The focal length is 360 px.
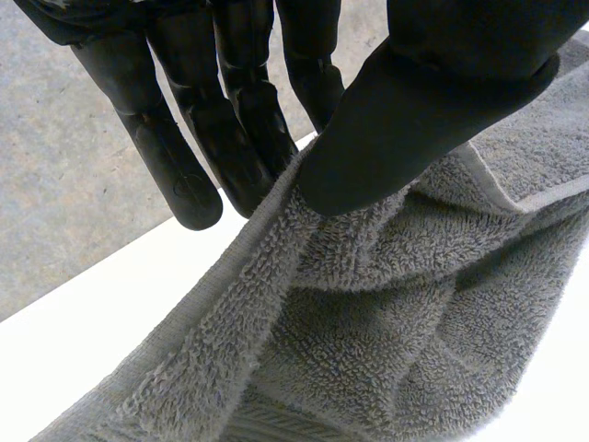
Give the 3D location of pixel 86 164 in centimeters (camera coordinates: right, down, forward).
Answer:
(-34.5, -9.8, 59.0)

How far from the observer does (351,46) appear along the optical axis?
774 mm

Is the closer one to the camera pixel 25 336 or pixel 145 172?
pixel 25 336

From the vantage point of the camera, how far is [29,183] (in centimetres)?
56.0

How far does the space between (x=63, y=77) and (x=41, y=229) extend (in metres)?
0.242

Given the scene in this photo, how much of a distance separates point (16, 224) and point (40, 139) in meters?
0.139

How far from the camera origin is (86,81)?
567mm

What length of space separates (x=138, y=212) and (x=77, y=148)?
139 mm

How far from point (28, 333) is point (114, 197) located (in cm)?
24.1

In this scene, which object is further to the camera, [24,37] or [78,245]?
[78,245]

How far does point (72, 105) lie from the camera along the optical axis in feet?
1.852

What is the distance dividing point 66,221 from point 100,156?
122mm

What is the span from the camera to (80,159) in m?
0.585

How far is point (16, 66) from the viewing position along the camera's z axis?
0.523 meters

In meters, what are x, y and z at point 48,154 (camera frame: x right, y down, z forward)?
(-0.389, -0.110, 0.563)

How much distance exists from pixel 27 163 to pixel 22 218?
88mm

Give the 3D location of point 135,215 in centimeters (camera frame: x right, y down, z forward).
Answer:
(-28.5, -1.5, 64.4)

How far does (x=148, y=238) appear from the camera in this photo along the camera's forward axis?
627mm

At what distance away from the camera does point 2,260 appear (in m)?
0.565

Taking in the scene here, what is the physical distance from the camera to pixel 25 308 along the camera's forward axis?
22.97 inches
